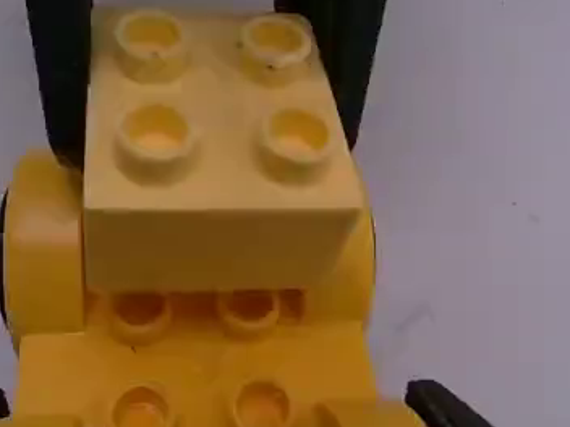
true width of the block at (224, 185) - 0.032 m
